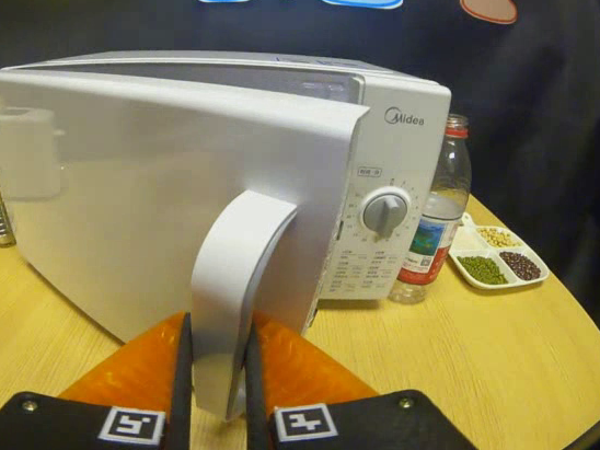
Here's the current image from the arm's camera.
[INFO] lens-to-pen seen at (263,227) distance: not visible
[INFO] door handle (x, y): (233,281)
